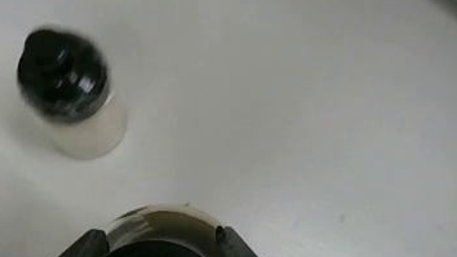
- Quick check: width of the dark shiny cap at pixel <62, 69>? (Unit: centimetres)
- About 5.6cm.
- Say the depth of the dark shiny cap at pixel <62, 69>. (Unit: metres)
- 0.301m or so.
